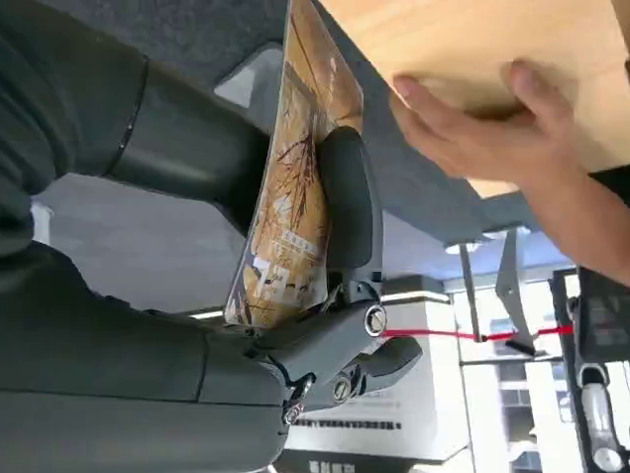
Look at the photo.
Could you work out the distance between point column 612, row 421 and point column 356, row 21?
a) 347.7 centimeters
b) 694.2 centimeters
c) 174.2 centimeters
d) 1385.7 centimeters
c) 174.2 centimeters
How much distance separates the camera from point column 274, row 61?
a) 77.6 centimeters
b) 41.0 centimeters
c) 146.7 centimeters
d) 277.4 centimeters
c) 146.7 centimeters
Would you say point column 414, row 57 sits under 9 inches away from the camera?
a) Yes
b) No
b) No
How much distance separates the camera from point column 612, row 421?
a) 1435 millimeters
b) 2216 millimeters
a) 1435 millimeters
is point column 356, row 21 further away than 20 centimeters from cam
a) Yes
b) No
a) Yes
